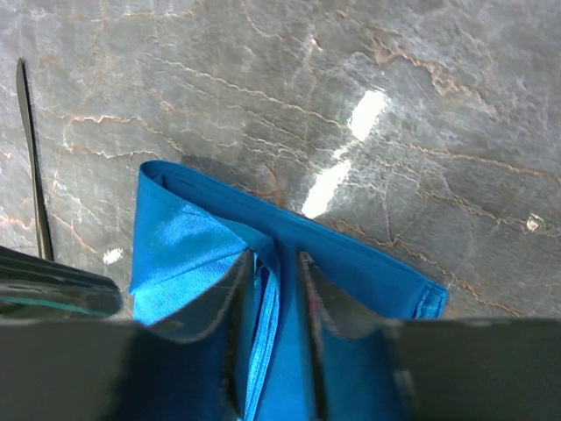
Projected onto the approach axis, the distance from the fingertips to the thin black utensil @ [41, 223] comes to 90 mm.
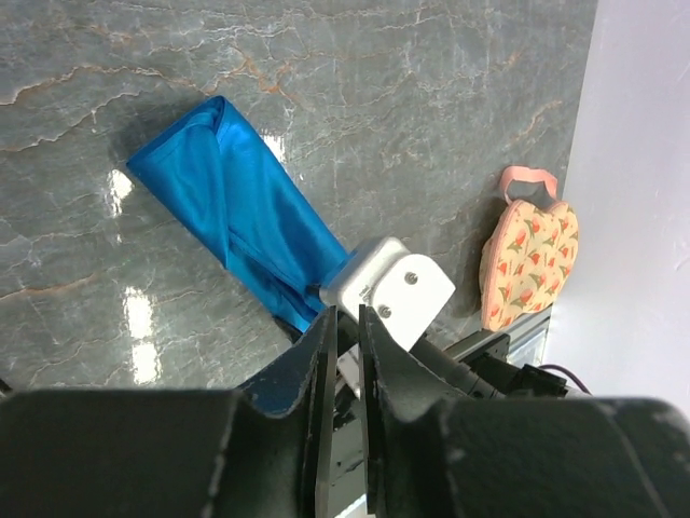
Projected onto the approach axis, the distance from the fingertips to the cloth @ [209, 167] comes to 120 mm.
